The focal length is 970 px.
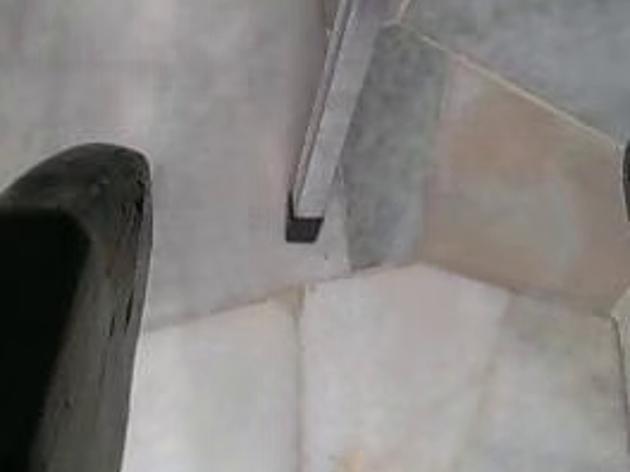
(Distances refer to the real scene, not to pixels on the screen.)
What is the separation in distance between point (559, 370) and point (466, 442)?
0.276 feet

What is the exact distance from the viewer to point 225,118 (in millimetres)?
661

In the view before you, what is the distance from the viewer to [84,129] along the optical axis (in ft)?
2.118

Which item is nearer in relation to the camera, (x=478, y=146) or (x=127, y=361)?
(x=127, y=361)

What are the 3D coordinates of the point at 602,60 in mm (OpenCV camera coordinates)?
(207, -127, 704)

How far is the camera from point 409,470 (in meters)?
0.699

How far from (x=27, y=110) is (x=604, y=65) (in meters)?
0.410

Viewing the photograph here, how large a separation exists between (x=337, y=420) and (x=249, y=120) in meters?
0.217

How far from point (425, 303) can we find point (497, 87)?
162 mm

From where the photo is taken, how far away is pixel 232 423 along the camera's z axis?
67.5 centimetres

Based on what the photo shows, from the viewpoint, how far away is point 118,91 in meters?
0.649

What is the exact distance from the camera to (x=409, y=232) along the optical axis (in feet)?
2.253

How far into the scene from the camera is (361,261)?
0.682 metres

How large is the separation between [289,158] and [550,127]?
0.189 metres

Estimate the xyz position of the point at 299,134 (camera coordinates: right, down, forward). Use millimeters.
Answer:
(-11, -71, 669)

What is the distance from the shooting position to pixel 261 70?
2.174 feet

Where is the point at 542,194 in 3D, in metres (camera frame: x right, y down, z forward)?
(0.161, -0.031, 0.702)

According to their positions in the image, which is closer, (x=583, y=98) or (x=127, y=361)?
(x=127, y=361)

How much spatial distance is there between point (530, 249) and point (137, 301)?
0.631m

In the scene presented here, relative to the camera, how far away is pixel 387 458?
69.6cm
